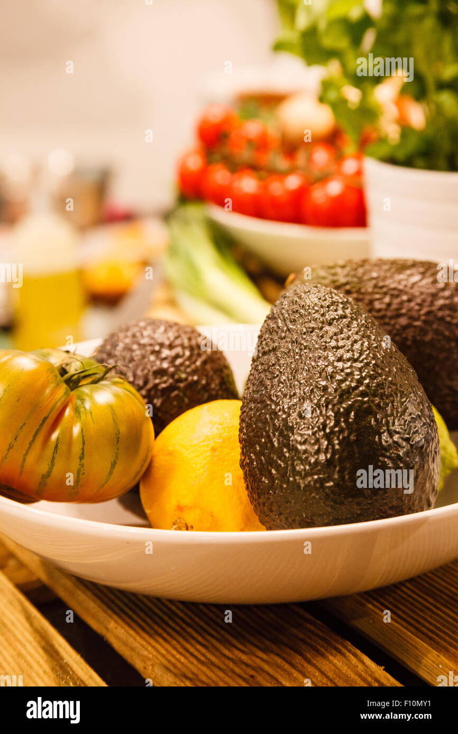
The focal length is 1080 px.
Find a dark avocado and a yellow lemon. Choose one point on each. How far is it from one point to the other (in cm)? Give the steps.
Dark avocado: at (332, 417), depth ~ 49.7 cm
Yellow lemon: at (199, 473), depth ~ 52.2 cm
Offset in the image plane ~ 6.9 cm
Depth offset = 52.2 - 49.7 = 2.5 cm
Straight-line distance = sqrt(offset in the image plane**2 + depth offset**2) = sqrt(6.9**2 + 2.5**2) = 7.3 cm
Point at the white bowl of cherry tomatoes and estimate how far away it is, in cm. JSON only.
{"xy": [278, 188], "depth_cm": 87.5}
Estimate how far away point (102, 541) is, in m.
0.489
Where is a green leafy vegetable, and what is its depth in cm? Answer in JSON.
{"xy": [209, 271], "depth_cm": 85.6}
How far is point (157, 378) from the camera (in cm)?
56.9
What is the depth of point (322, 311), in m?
0.523
